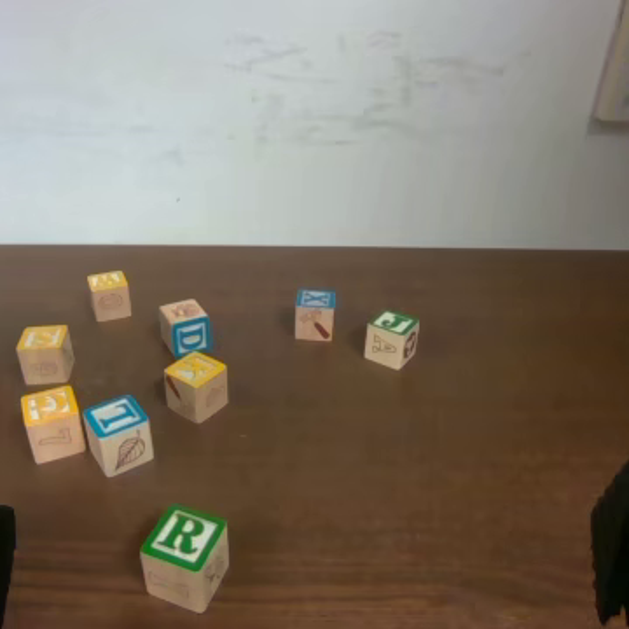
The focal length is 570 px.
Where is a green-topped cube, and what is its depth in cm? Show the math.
Location: (184, 552)
Endpoints: (146, 542), (224, 571)
Size in the image = sqrt((224 - 146)**2 + (571 - 542)**2) = 83 px
True size ~ 3.9 cm
Distance from the camera = focal length * true size / size in the image = 570 * 3.9 / 83 = 26.8 cm
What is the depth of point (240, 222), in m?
0.615
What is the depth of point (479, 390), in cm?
40.5
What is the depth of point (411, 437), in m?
0.361
